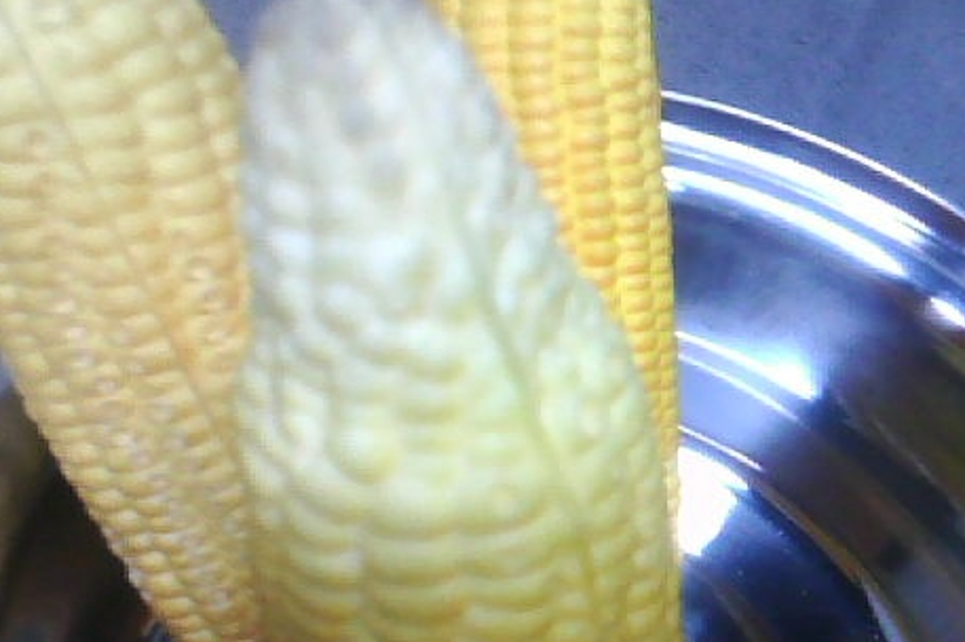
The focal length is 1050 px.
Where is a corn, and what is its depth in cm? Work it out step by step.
Location: (465, 558)
Opposite edges: (254, 527), (661, 475)
Apparent size = √((661 − 254)² + (527 − 475)²) = 410 px
Real size ≈ 3.8 cm
Depth = focal length × real size / apparent size = 1050 × 3.8 / 410 = 9.7 cm
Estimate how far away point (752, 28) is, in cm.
53.3
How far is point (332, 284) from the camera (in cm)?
8.3
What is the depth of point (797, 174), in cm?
22.6
